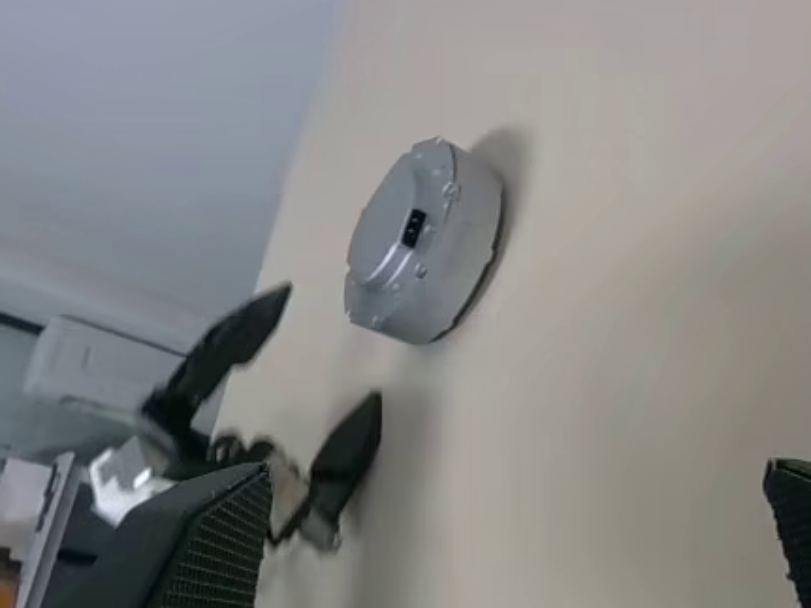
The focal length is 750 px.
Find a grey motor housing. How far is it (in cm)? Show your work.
Location: (424, 240)
Opposite edges: (377, 329), (470, 155)
Size in the image = √((470 − 377)² + (329 − 155)²) = 197 px
Physical size ≈ 8.6 cm
Distance from the camera = focal length × physical size ÷ size in the image = 750 × 8.6 ÷ 197 = 32.7 cm
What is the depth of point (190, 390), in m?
0.356
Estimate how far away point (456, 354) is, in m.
0.335
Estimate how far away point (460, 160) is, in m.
0.316
